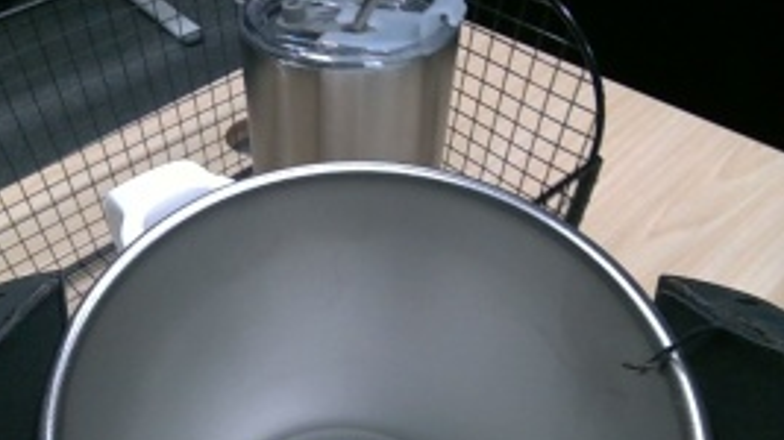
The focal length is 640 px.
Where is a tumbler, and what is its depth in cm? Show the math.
Location: (347, 80)
Opposite edges: (246, 67), (454, 63)
Apparent span = sqrt((454 - 246)^2 + (67 - 63)^2) = 208 px
Real span: about 7.9 cm
Depth = focal length * real span / apparent span = 640 * 7.9 / 208 = 24.3 cm
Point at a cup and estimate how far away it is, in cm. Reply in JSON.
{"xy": [371, 403], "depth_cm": 12.1}
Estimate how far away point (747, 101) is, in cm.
72.0
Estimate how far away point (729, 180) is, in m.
0.429
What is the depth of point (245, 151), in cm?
47.5
